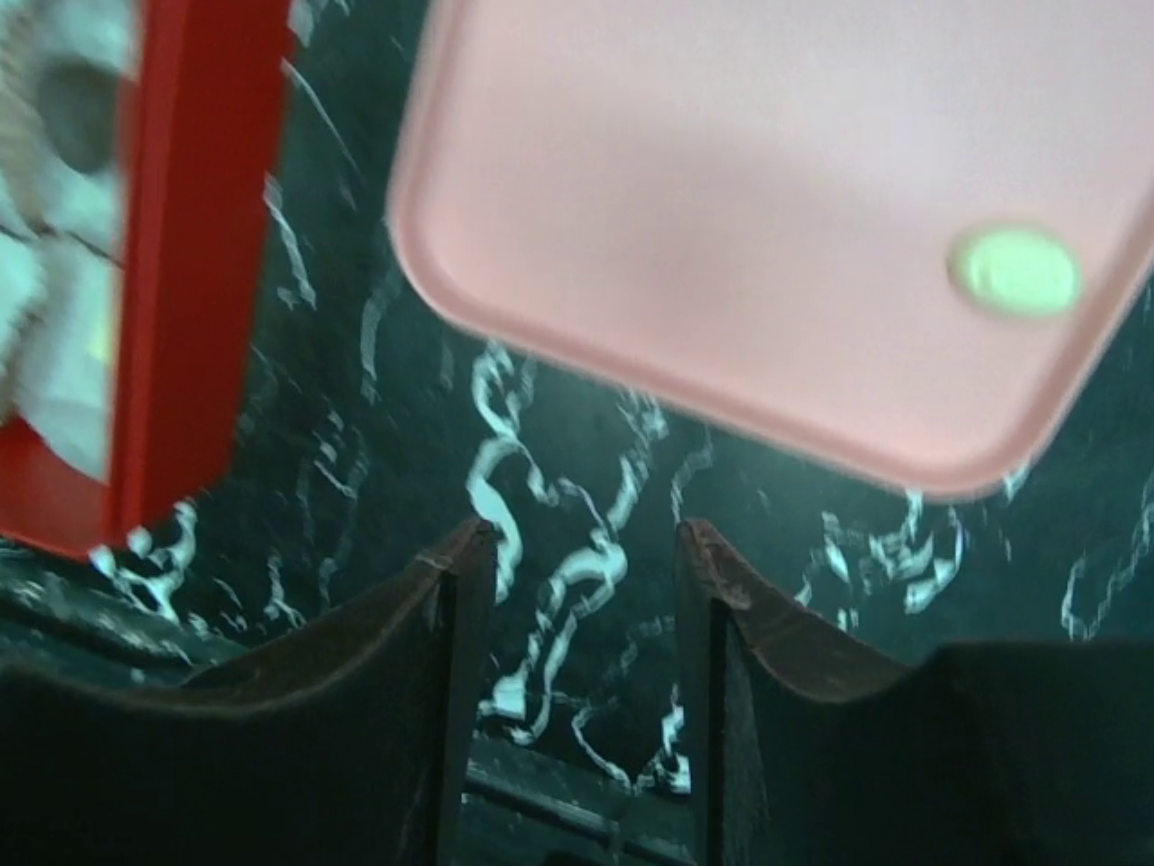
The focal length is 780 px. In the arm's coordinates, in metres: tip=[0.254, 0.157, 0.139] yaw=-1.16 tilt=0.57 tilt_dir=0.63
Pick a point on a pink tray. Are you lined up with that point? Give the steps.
Pink tray: at (696, 175)
Where the gripper would land: (642, 380)
Offset right in the picture ≈ 0.017 m
Offset up in the picture ≈ 0.066 m
Picture right, in the arm's axes = (cos(yaw), sin(yaw)) = (cos(-1.16), sin(-1.16)) = (0.399, -0.917)
Picture up, in the arm's axes = (-sin(yaw), cos(yaw)) = (0.917, 0.399)
Move = offset right * picture right + offset up * picture up = 0.017 * (0.399, -0.917) + 0.066 * (0.917, 0.399) = (0.067, 0.011) m
Goal = tip + move = (0.254, 0.157) + (0.067, 0.011) = (0.321, 0.168) m
Distance to move = sqrt(0.067^2 + 0.011^2) = 0.068 m
Lined up (within 0.02 m)? 0.068 >= 0.02, so no
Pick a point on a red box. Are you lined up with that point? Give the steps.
Red box: at (202, 107)
Where the gripper would land: (642, 380)
Offset right in the picture ≈ -0.117 m
Offset up in the picture ≈ 0.084 m
Picture right, in the arm's axes = (cos(yaw), sin(yaw)) = (cos(-1.16), sin(-1.16)) = (0.399, -0.917)
Picture up, in the arm's axes = (-sin(yaw), cos(yaw)) = (0.917, 0.399)
Move = offset right * picture right + offset up * picture up = -0.117 * (0.399, -0.917) + 0.084 * (0.917, 0.399) = (0.030, 0.141) m
Goal = tip + move = (0.254, 0.157) + (0.030, 0.141) = (0.284, 0.298) m
Distance to move = sqrt(0.030^2 + 0.141^2) = 0.144 m
Lined up (within 0.02 m)? 0.144 >= 0.02, so no
